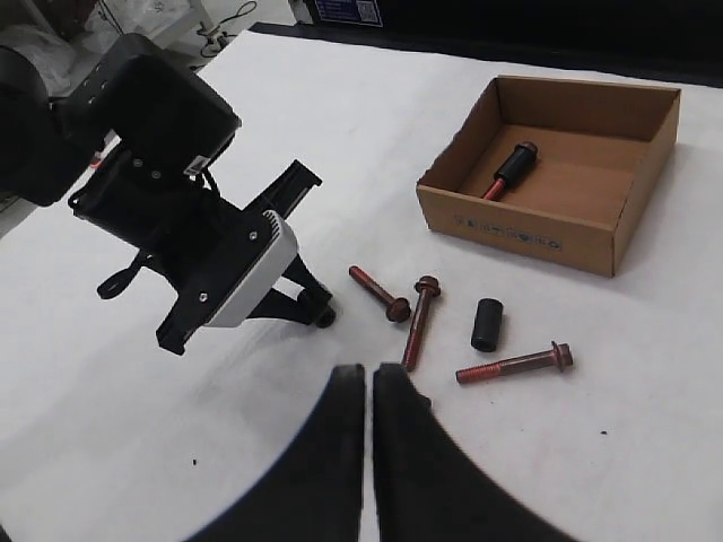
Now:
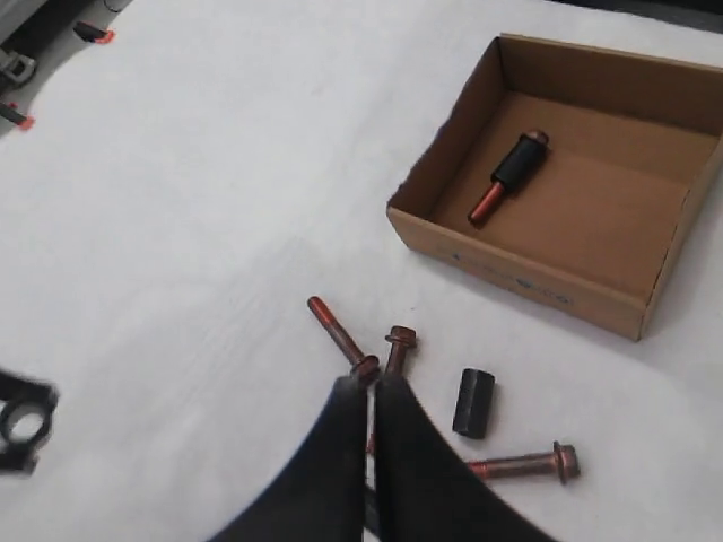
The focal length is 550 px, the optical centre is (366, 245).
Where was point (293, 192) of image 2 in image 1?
[335, 199]
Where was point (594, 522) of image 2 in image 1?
[588, 401]
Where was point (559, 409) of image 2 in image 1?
[555, 326]
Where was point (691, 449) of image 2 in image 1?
[659, 344]
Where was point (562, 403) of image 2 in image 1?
[556, 323]
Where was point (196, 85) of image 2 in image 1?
[253, 133]
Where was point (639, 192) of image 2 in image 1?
[606, 182]
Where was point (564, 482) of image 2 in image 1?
[561, 371]
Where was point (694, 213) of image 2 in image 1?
[646, 187]
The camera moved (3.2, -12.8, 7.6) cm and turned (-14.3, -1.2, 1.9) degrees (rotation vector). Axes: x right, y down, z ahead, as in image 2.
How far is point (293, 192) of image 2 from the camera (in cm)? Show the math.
In image 1: (335, 199)
Lens distortion: small
Without the rotation = (335, 199) rotated by (14.3, 1.2, -1.9) degrees = (341, 56)
Parallax in y = 56 - 192 = -136 px
Pixels from centre = 56 - 245 = -189 px
Depth = (focal length × move down - pixels from centre × move ahead) / parallax = (550 × (-12.8) - (-189) × 7.6) / (-136) = (-7040 - (-1436.4)) / (-136) = -5603.6 / (-136) = 41.2 cm
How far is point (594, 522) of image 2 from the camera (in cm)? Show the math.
In image 1: (588, 401)
Lens distortion: small
Without the rotation = (588, 401) rotated by (14.3, 1.2, -1.9) degrees = (596, 253)
Parallax in y = 253 - 522 = -269 px
Pixels from centre = 253 - 245 = 8 px
Depth = (focal length × move down - pixels from centre × move ahead) / parallax = (550 × (-12.8) - 8 × 7.6) / (-269) = (-7040 - 60.8) / (-269) = -7100.8 / (-269) = 26.4 cm
